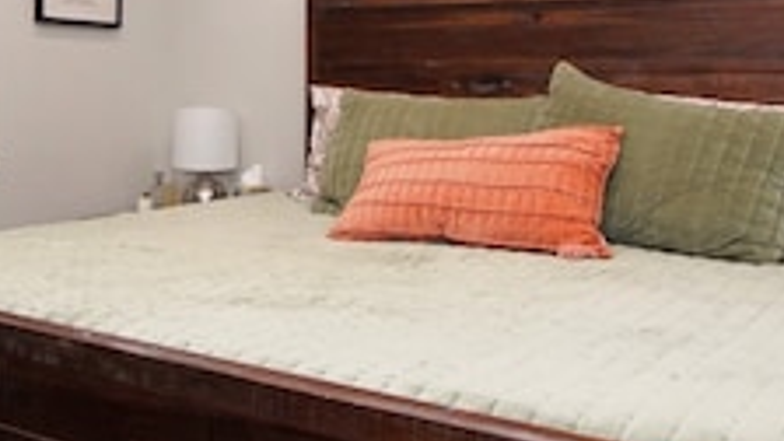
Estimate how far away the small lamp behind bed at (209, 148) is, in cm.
348.6
